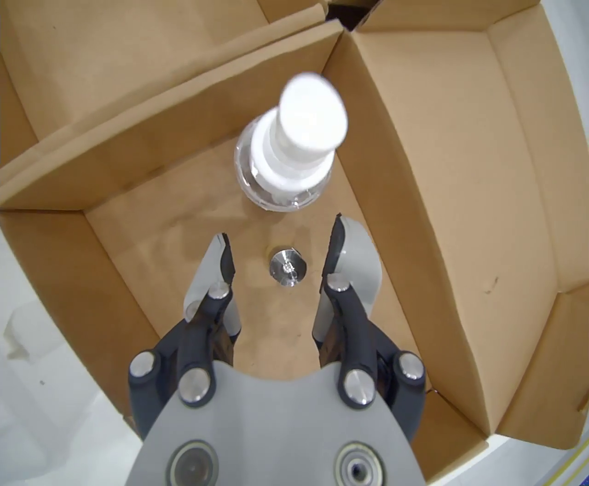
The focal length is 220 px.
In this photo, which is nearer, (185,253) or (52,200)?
(52,200)

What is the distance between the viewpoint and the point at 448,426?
183 mm

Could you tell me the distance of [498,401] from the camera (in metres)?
0.157

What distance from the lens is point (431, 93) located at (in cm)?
13.5

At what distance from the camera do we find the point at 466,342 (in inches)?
5.67

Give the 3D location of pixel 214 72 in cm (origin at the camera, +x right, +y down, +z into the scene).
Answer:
(-3.5, -8.1, 10.7)

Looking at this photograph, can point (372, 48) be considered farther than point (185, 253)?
No

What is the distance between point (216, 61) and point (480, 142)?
19.3 cm

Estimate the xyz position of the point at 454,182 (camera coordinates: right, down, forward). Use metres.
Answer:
(0.112, -0.034, 0.139)

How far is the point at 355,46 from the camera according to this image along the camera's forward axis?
112 millimetres

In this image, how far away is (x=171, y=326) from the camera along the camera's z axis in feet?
0.603

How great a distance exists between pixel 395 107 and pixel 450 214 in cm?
7.5

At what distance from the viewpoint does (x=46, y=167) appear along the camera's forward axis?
0.105 metres

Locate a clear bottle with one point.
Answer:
(294, 152)

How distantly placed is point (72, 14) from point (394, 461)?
0.312m

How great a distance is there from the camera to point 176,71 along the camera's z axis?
0.347 ft

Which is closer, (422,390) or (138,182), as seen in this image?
(422,390)

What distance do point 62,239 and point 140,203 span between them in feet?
0.178
